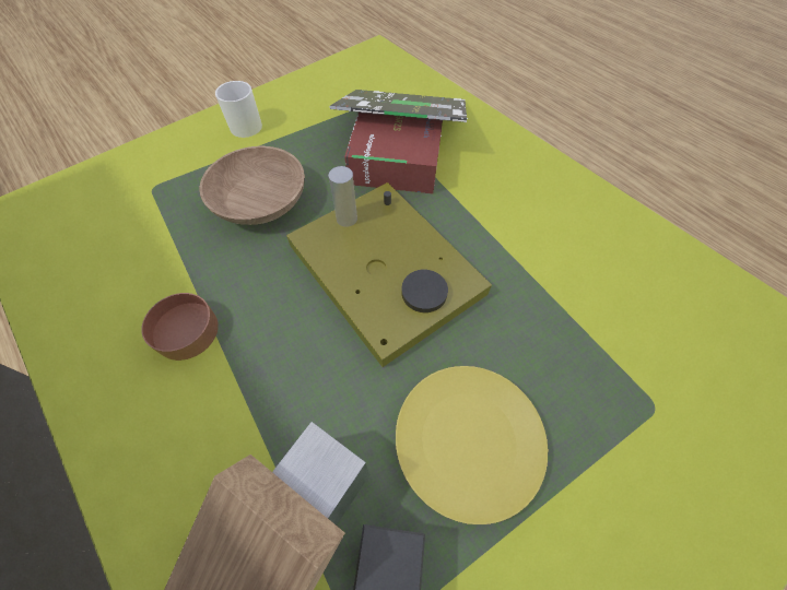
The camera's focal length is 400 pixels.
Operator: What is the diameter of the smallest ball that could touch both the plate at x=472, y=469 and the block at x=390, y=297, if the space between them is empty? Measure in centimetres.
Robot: About 3.6 cm
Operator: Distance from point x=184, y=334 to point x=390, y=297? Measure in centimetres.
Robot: About 21.3 cm
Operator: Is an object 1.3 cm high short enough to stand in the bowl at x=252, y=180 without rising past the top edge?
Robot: Yep
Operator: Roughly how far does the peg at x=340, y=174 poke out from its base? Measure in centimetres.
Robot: About 6.7 cm
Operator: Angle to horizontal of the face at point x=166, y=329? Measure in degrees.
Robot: About 0°
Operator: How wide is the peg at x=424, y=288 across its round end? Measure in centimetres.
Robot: About 4.7 cm
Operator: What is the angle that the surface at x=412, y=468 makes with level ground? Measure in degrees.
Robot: About 25°
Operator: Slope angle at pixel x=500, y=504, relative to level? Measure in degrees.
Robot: About 23°
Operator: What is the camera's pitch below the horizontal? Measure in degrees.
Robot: About 59°
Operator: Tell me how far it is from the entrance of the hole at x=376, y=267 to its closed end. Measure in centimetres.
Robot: About 0.4 cm
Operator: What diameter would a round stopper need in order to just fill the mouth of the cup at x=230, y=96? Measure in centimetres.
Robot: About 4.4 cm
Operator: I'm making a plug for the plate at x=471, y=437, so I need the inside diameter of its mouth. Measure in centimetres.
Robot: About 12.9 cm
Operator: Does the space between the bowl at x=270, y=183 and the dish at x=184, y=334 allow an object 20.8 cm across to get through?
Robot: Nope
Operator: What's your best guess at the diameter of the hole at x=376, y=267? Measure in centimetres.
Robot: About 2.2 cm
